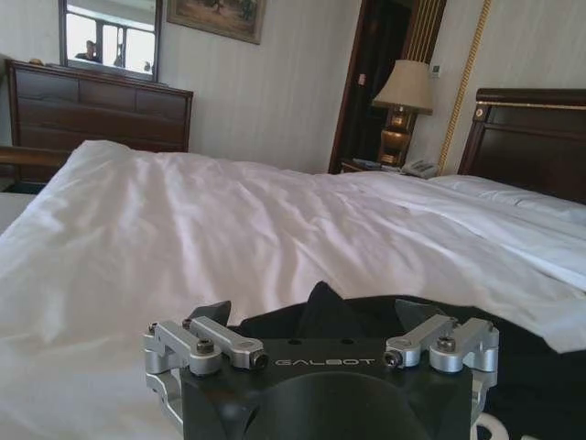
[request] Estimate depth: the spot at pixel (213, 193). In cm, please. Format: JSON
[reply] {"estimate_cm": 90.7}
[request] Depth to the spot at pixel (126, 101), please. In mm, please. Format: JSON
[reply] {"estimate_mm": 2530}
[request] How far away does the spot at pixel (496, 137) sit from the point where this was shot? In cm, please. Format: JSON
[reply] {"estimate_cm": 208.5}
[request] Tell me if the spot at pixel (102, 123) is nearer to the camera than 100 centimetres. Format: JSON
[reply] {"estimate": false}
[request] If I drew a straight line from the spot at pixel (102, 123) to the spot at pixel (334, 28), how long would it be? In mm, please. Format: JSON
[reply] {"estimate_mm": 2287}
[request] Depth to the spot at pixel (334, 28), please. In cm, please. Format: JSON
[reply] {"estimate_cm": 344.4}
